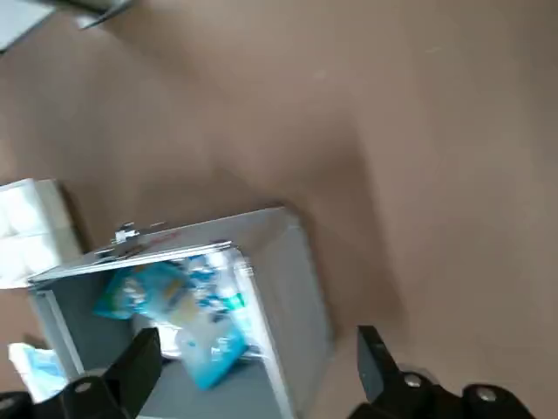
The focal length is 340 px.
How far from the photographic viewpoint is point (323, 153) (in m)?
0.302

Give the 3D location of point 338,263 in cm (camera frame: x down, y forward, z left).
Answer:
(5.0, 32.2, -5.6)

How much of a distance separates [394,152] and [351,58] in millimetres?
84

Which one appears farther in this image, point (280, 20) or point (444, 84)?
point (280, 20)

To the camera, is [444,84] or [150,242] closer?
[444,84]

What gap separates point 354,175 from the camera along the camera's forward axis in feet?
0.974

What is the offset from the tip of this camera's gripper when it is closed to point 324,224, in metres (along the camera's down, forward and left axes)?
(-0.042, 0.163, -0.050)

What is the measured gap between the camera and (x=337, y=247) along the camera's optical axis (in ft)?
1.046

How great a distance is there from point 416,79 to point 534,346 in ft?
0.777

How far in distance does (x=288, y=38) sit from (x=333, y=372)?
0.330 metres

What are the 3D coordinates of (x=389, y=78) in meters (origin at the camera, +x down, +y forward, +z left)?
(-0.105, 0.268, -0.087)

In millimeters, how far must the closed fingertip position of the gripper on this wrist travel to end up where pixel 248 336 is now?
173

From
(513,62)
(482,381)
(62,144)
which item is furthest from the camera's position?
(62,144)

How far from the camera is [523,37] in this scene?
9.03 inches

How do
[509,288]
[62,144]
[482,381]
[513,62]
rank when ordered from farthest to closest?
[62,144]
[482,381]
[509,288]
[513,62]

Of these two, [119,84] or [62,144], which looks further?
[62,144]

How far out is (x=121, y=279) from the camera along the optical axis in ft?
1.231

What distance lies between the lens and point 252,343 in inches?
12.46

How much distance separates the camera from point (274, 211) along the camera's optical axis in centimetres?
31.1

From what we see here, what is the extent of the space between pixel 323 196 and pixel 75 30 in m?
0.337

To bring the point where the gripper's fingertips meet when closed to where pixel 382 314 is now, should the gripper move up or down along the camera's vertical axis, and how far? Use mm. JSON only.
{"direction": "down", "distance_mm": 44}

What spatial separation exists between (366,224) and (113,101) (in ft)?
1.014

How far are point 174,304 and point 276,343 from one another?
0.168 metres

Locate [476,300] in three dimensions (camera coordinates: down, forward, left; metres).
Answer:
(0.076, 0.283, -0.166)

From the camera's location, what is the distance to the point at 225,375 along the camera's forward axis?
346 mm

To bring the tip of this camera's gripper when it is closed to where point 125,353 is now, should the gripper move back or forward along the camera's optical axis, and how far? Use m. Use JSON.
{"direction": "back", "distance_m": 0.039}

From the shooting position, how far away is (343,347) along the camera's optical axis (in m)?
0.344
